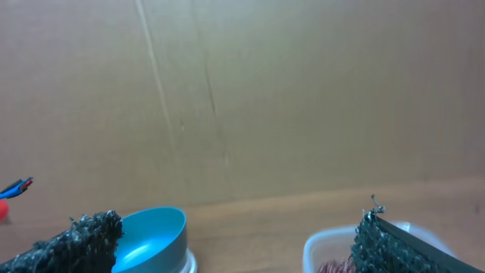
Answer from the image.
Does reaching the blue bowl located at (152, 243) mean moving the hand left or right? Tell me briefly.
To center on the blue bowl located at (152, 243), the arm must translate left.
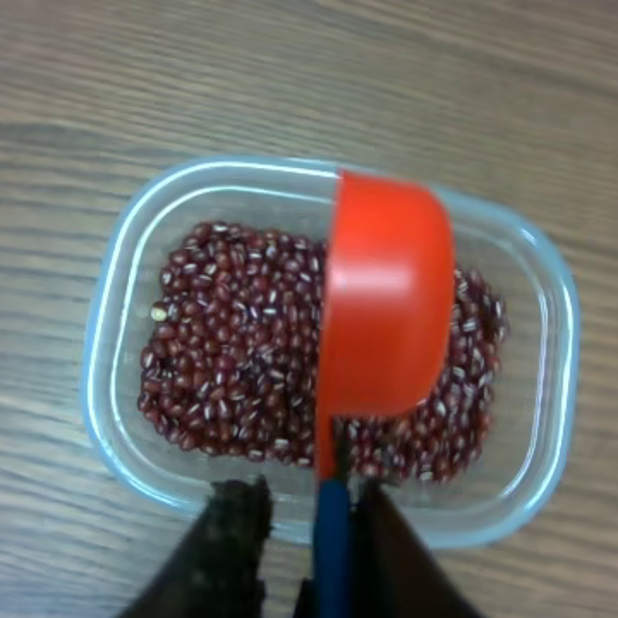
Does reaching the bowl located at (260, 191) mean moving the hand left or right? Tell me briefly.
To center on the bowl located at (260, 191), the arm must translate left.
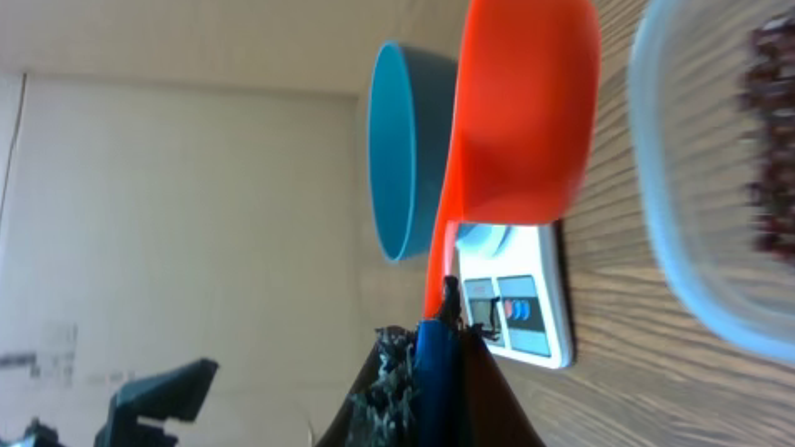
Does reaching the scoop located at (527, 84) mean moving the hand left or right? Tell me briefly.
To center on the scoop located at (527, 84), the arm must translate right.
